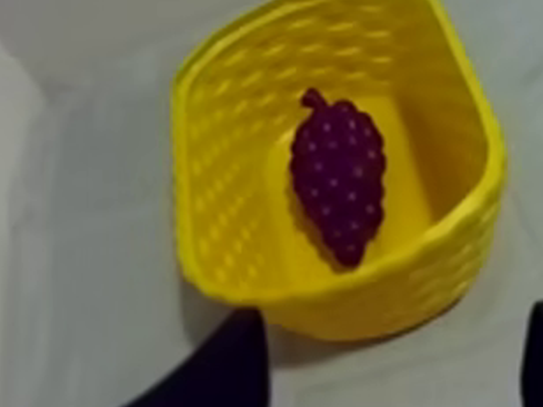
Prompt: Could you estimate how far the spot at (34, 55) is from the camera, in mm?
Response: 719

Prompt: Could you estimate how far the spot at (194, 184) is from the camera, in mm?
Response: 427

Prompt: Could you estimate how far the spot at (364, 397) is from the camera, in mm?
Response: 413

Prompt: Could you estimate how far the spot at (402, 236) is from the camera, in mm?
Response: 461

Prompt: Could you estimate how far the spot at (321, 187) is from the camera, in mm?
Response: 453

